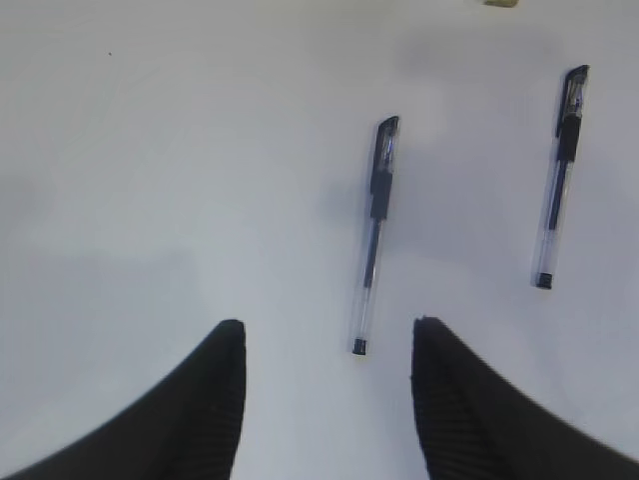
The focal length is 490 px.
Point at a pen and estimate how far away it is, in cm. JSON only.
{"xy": [571, 110], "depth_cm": 32.1}
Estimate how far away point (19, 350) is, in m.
0.292
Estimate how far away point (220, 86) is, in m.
0.327
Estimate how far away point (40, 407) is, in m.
0.286
